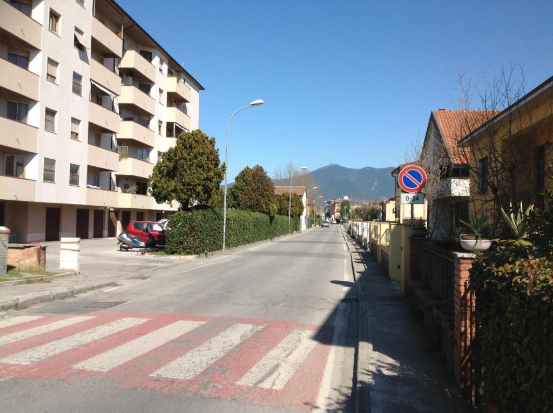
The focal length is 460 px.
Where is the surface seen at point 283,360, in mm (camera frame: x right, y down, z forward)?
(89, 2028, 6047)

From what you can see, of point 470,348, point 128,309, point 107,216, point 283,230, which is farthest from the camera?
point 283,230

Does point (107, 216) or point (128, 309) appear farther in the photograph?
point (107, 216)

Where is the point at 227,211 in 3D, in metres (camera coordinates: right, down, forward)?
(-2.91, 0.32, 27.30)

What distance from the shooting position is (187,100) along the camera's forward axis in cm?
4656

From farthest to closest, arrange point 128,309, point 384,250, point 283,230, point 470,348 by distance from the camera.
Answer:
point 283,230
point 384,250
point 128,309
point 470,348

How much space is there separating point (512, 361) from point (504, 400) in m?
0.40

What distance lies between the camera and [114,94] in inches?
1375

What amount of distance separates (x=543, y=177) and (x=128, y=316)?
7.82 meters

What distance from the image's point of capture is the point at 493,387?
3.76m

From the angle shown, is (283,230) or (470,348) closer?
(470,348)

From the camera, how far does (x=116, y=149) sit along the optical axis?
36844 millimetres

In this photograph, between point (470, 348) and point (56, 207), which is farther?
point (56, 207)

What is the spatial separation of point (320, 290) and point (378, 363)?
6655mm

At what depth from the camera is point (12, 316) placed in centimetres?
831

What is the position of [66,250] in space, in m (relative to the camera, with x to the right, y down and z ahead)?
(-6.32, 1.33, 13.83)

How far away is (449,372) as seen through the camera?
5316mm

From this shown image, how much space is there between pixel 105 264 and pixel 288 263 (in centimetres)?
741

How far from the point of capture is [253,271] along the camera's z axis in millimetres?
16578

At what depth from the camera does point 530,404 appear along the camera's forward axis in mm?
2996

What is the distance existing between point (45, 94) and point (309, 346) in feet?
85.1

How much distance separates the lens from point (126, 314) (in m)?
8.76

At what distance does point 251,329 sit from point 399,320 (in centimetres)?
269
